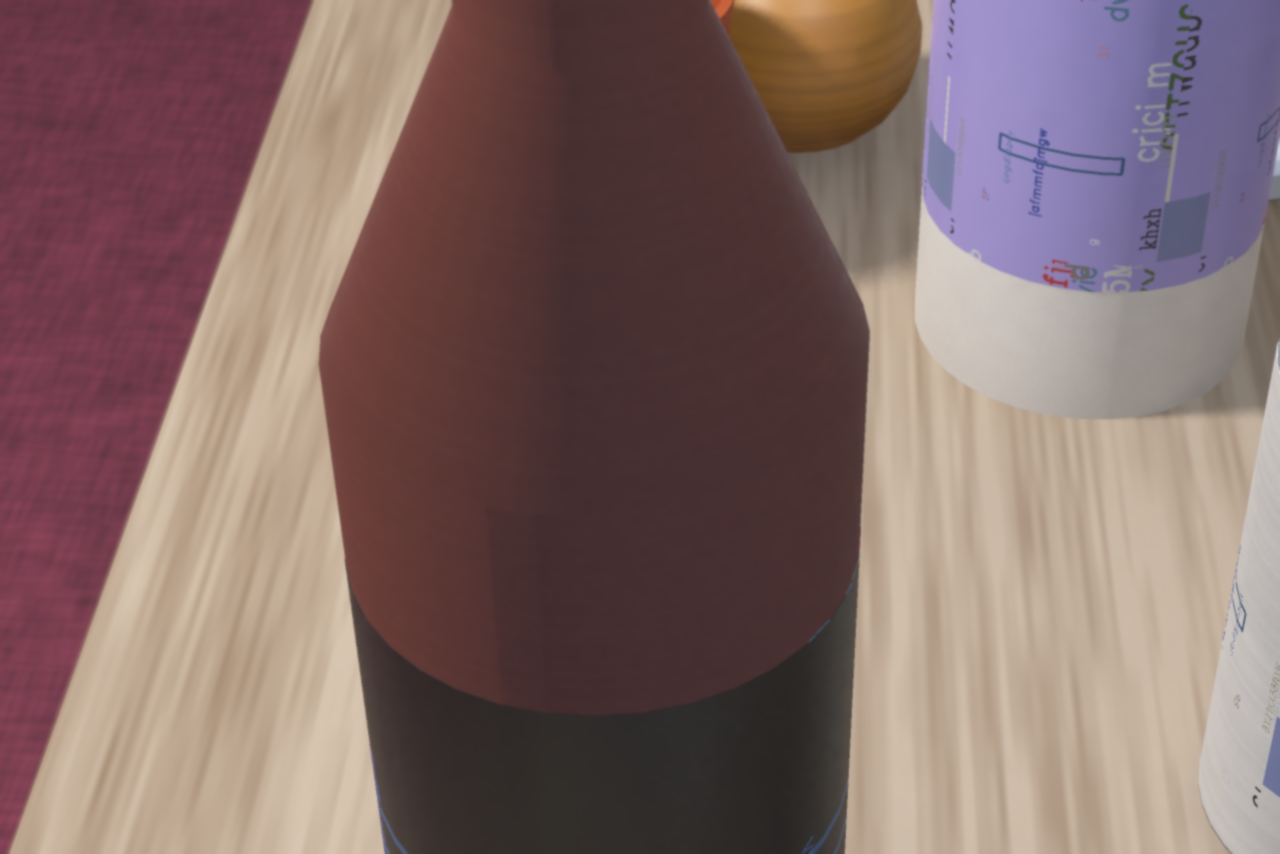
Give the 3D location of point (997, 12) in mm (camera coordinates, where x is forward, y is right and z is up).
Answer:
(545, 83, 96)

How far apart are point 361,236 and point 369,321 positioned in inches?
0.58

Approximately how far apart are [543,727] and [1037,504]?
0.920ft

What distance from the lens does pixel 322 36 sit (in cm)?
76.4

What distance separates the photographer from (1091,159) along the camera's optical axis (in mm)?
554

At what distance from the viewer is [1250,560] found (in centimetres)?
45.0

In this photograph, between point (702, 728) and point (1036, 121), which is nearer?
point (702, 728)

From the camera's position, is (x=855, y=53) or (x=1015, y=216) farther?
(x=855, y=53)

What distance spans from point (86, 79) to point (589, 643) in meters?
1.745

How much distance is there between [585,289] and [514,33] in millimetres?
32

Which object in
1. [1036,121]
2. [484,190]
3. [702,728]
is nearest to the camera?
[484,190]

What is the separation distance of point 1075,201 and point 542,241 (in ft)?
0.987

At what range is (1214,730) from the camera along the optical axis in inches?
19.00

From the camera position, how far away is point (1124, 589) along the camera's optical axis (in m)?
0.553

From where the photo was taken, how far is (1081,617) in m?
0.546

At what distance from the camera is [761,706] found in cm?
32.7

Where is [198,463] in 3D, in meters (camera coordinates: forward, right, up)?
(0.597, -0.112, -0.009)

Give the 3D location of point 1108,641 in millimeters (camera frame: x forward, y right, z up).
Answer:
(540, 107, -49)

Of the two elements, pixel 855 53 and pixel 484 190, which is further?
pixel 855 53

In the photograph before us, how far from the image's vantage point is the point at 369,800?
19.97 inches

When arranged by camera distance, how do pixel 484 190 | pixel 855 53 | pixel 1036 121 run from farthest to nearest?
pixel 855 53, pixel 1036 121, pixel 484 190

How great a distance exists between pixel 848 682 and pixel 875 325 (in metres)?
0.293

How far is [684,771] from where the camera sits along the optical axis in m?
0.328
